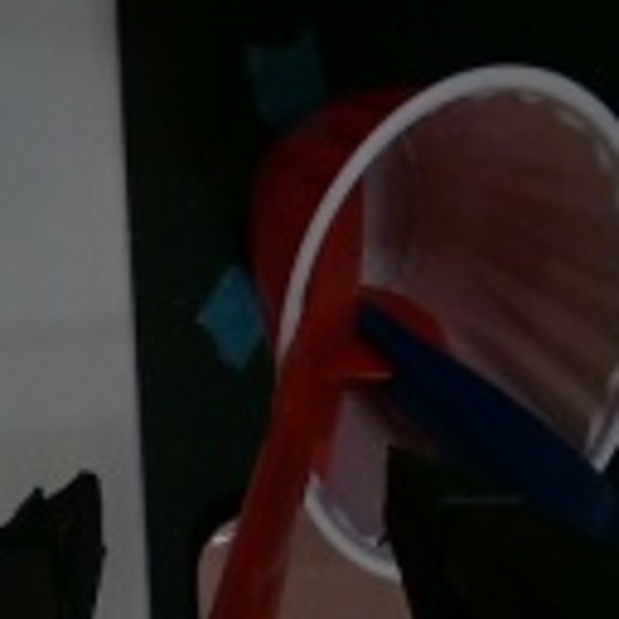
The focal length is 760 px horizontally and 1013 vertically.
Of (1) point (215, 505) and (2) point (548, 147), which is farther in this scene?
(1) point (215, 505)

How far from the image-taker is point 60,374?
0.278 metres

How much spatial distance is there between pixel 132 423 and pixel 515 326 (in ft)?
0.469

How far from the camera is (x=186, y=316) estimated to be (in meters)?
0.289

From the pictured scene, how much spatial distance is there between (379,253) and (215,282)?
64 millimetres

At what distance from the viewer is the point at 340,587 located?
1.120 ft

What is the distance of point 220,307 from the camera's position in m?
0.293

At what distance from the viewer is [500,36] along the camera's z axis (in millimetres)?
304

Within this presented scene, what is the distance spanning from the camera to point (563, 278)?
240 millimetres

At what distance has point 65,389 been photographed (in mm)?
280

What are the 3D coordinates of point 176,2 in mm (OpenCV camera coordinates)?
(-46, -78, 263)

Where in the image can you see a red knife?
(287, 519)

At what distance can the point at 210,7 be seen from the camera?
0.876ft

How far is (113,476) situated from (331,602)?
112 millimetres

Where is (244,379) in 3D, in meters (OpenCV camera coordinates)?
(-0.027, 0.021, 0.303)

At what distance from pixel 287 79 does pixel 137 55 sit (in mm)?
54

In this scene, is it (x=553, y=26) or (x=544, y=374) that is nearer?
(x=544, y=374)
